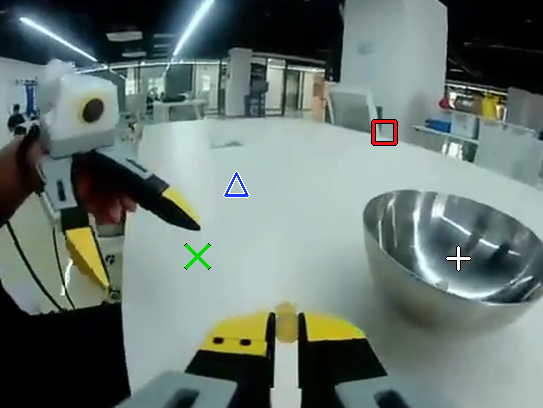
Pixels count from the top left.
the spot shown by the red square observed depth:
282.1 cm
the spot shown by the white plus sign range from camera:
22.1 cm
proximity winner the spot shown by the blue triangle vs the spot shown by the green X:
the spot shown by the green X
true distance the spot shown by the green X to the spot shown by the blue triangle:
25.5 cm
